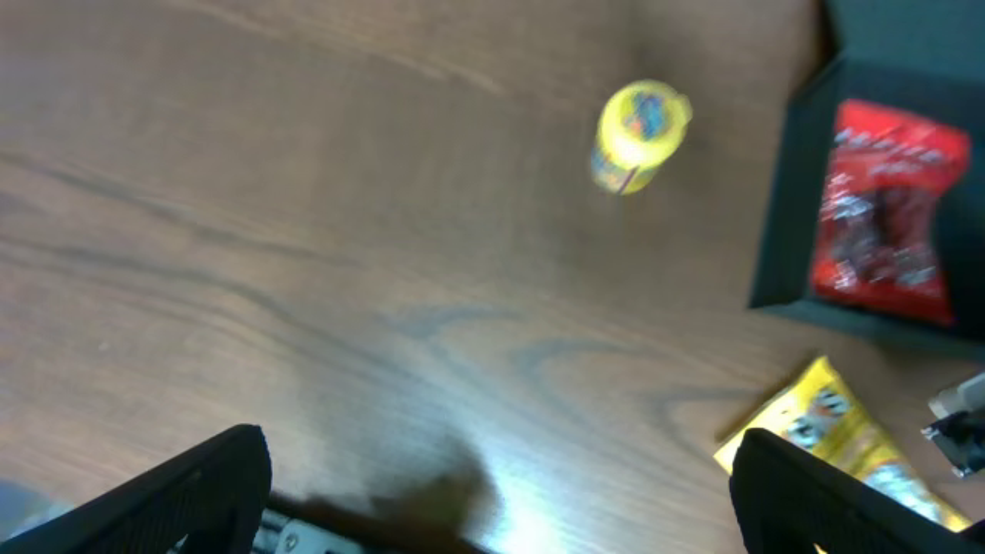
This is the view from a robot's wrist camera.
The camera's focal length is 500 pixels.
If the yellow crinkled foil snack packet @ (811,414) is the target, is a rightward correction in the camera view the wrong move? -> No
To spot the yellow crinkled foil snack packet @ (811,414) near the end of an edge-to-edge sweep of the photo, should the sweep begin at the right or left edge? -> Left
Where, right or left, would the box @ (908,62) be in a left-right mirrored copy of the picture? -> Left
